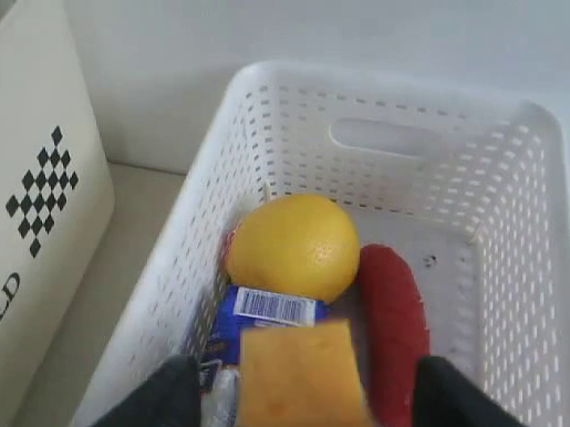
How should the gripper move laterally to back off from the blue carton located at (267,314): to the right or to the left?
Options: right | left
right
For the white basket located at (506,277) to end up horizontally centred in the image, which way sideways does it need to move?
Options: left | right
left
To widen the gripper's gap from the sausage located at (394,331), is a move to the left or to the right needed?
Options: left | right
left
